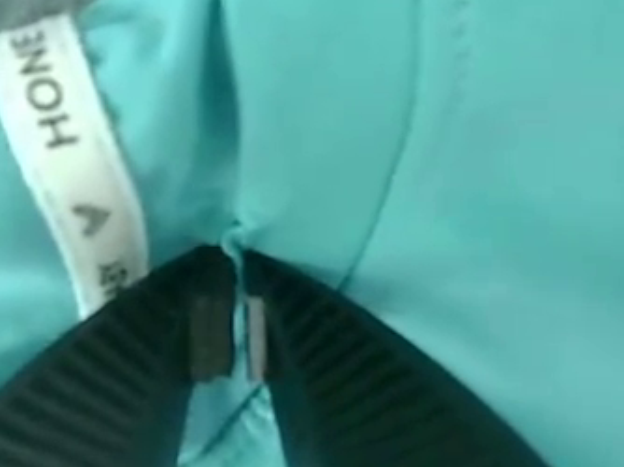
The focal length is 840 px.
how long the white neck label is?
3.6 centimeters
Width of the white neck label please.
1.1 centimeters
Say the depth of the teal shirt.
9.9 centimeters
